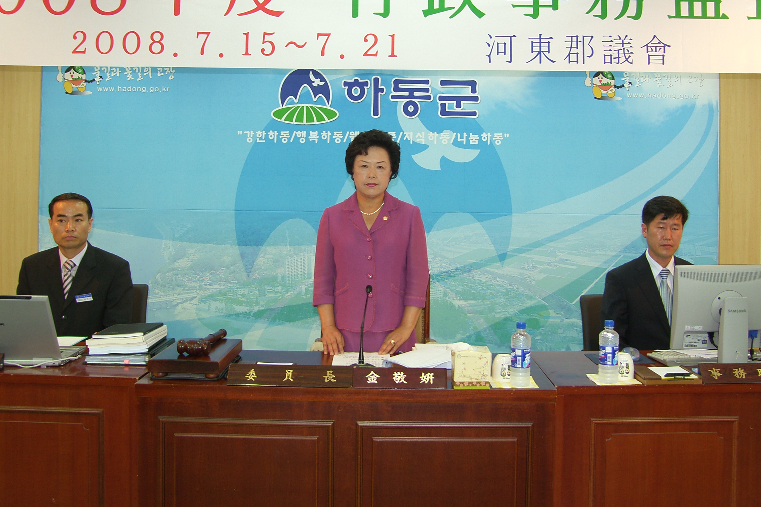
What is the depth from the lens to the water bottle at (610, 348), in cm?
289.0
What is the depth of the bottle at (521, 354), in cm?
286.0
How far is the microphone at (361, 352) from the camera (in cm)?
307.0
